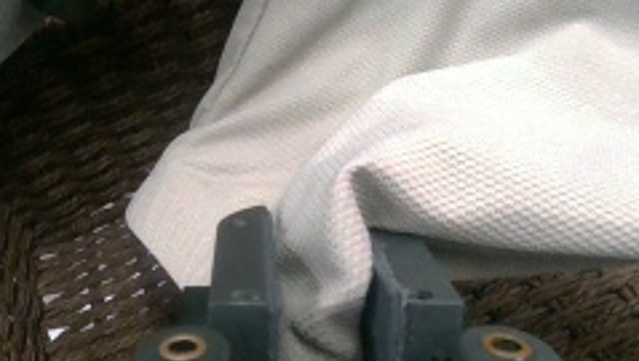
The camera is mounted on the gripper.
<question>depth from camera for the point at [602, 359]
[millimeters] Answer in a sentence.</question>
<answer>The point at [602, 359] sits about 213mm away.</answer>
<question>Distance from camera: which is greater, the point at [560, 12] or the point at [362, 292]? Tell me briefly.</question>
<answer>The point at [560, 12], by depth.</answer>
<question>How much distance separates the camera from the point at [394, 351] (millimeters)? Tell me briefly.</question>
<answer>Roughly 78mm from the viewpoint.</answer>
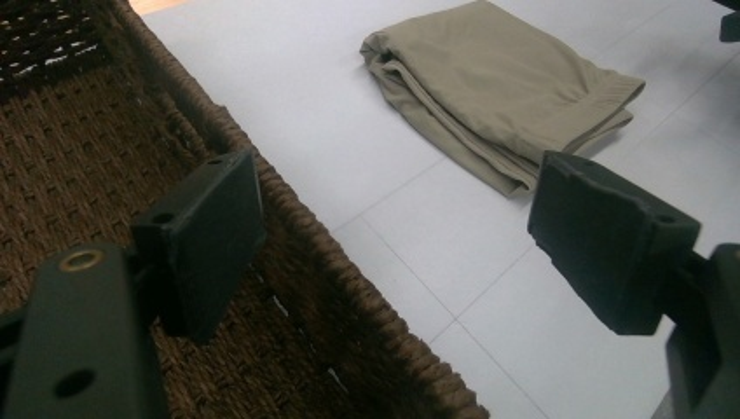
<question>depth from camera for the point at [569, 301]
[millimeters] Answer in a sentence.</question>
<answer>The point at [569, 301] sits about 242mm away.</answer>
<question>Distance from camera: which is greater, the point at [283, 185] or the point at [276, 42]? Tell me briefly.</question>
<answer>The point at [276, 42], by depth.</answer>
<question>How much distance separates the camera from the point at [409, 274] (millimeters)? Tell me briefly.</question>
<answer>Roughly 241mm from the viewpoint.</answer>
